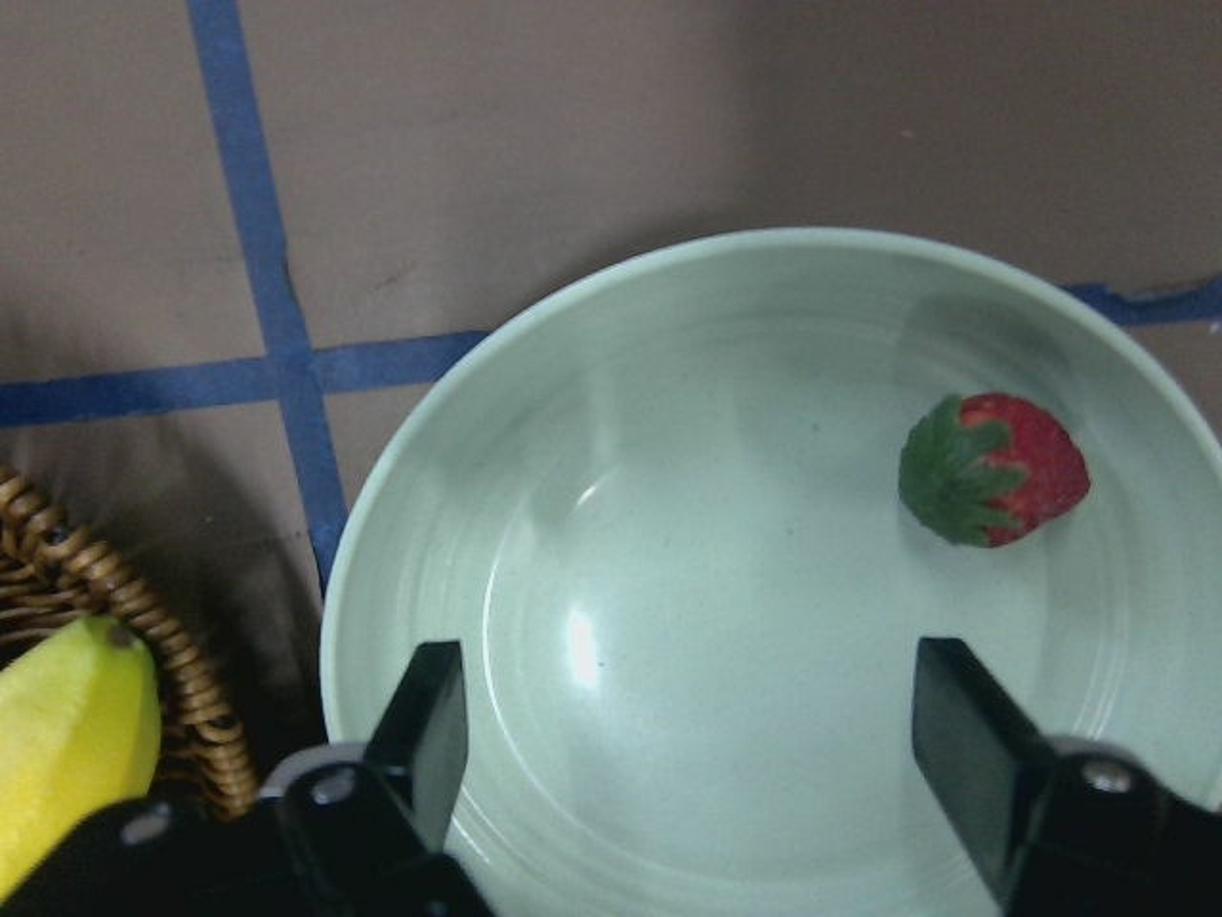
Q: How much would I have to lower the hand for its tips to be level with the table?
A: The drop is 4.8cm.
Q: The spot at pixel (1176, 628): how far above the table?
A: Its height is 1.7cm.
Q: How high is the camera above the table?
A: The camera is at 18.8cm.
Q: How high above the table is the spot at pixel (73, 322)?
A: It's 0.0cm up.
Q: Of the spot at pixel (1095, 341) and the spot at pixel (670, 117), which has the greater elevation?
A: The spot at pixel (1095, 341) is higher.
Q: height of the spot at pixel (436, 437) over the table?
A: Its height is 2.2cm.
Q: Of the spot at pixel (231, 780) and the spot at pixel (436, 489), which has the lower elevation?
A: The spot at pixel (436, 489) is lower.
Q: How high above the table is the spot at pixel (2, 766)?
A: Its height is 6.3cm.
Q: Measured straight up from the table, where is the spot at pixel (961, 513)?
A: Its height is 2.7cm.
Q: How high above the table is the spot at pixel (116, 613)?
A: Its height is 3.9cm.
